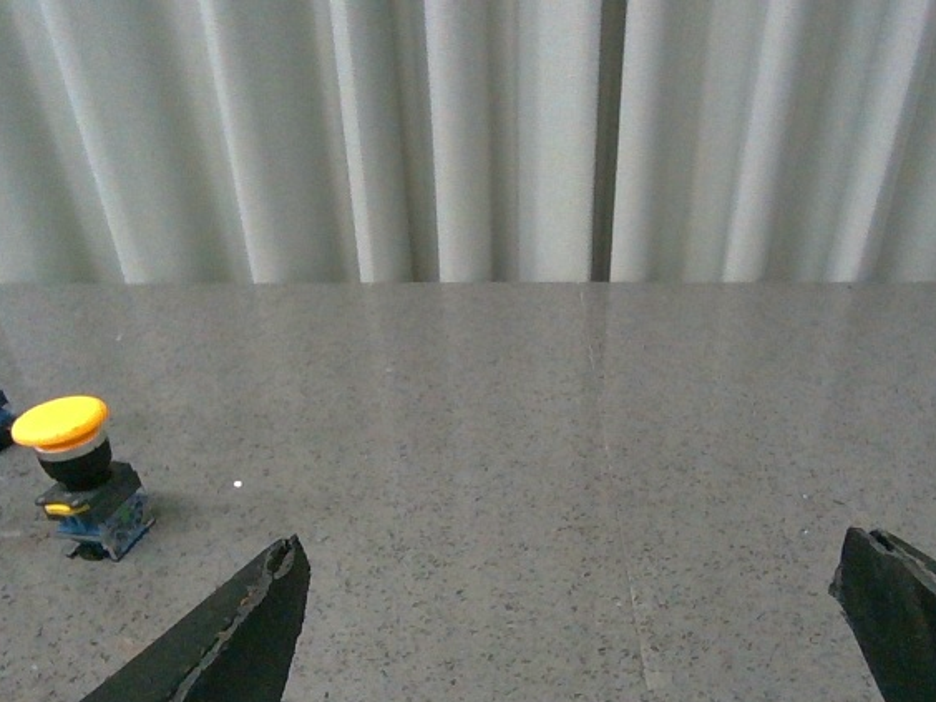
The yellow button at pixel (80, 475) — left of the gripper or not? Yes or no? Answer: Yes.
How far ahead of your fingertips is the yellow button at pixel (80, 475), counting only the way the gripper faces? In inches, please. Leave out the unit. Answer: 6.9
